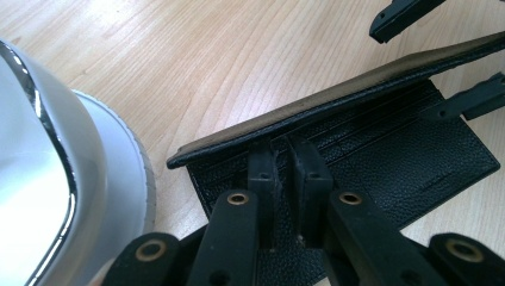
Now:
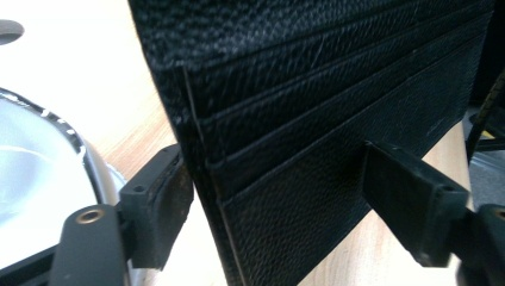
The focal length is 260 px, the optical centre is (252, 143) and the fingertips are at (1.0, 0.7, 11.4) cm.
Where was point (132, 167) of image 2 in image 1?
[138, 112]
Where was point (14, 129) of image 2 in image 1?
out of view
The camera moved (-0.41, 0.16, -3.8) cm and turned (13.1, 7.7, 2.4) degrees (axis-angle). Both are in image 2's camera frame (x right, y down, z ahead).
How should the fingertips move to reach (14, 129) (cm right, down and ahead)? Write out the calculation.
Match in image 1: out of view, so can't triangulate
Depth by eye ≈ 13.9 cm
Right of the camera ≈ -12.9 cm
Down from the camera ≈ -0.8 cm
Offset = (right, down, depth) - fingertips = (-12.9, -0.8, 13.9) - (1.0, 0.7, 11.4) = (-13.9, -1.5, 2.5) cm
Between the fingers? no
